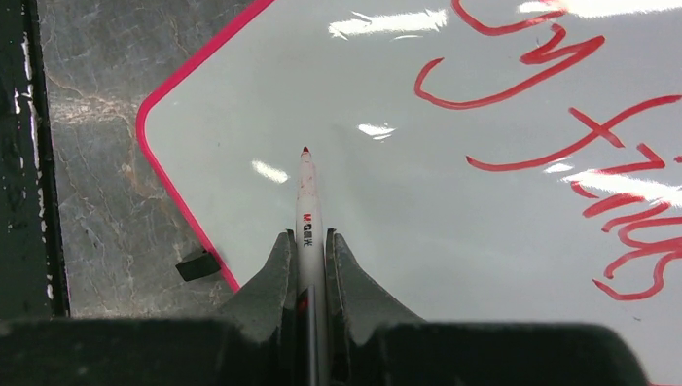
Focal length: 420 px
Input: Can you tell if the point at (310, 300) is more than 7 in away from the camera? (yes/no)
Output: no
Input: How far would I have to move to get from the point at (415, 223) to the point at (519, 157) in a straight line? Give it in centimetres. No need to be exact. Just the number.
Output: 6
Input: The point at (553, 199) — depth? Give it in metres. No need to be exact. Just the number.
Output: 0.19
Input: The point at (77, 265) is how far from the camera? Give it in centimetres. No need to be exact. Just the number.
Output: 26
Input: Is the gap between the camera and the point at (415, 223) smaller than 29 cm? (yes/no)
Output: yes
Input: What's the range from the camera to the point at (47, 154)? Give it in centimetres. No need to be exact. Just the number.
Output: 26
